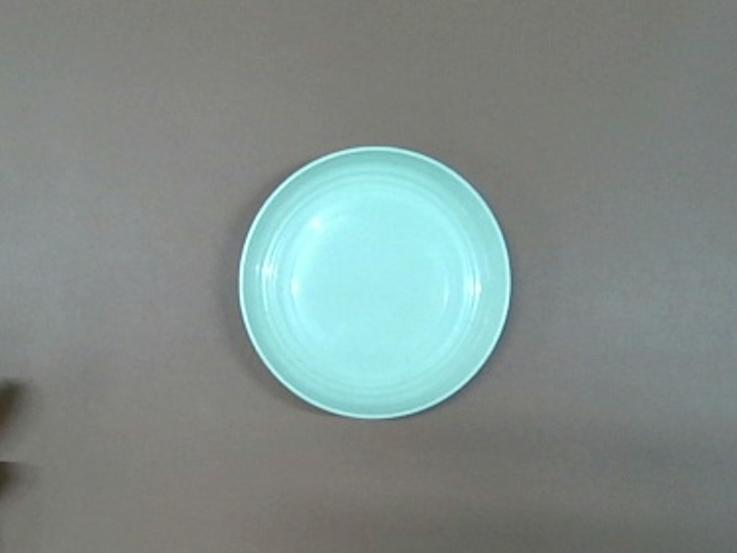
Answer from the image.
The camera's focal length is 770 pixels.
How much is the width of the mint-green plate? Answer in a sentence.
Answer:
I'd put it at 7.8 inches.
